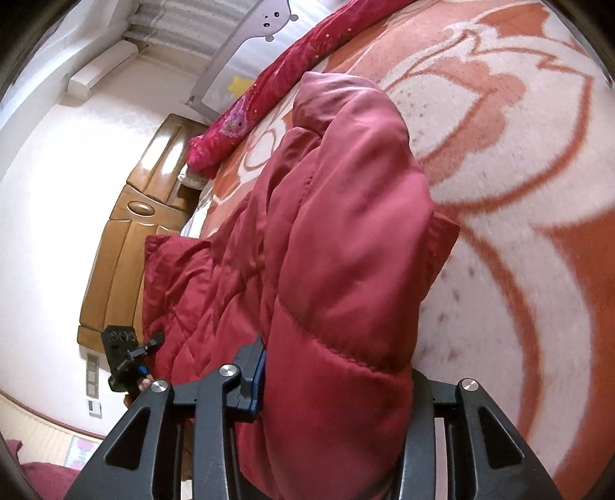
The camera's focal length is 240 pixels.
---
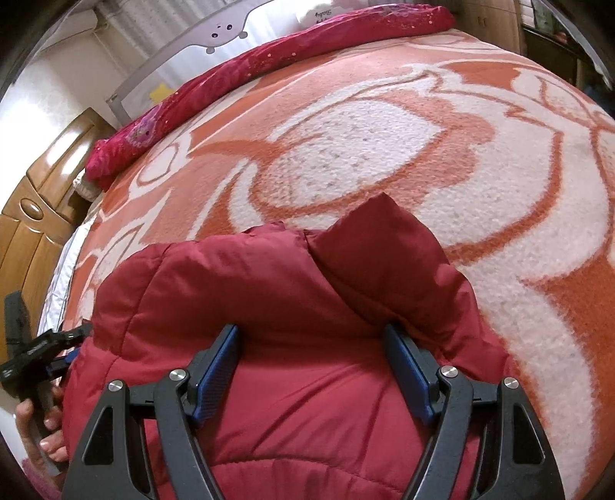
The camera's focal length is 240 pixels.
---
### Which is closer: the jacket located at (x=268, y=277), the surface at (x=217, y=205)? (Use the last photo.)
That would be the jacket located at (x=268, y=277).

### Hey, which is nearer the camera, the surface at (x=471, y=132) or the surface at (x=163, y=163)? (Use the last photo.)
Going with the surface at (x=471, y=132).

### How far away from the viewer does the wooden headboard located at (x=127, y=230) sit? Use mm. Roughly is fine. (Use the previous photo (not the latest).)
Its depth is about 1076 mm.

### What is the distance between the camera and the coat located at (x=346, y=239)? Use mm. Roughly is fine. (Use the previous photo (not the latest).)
73 mm from the camera.

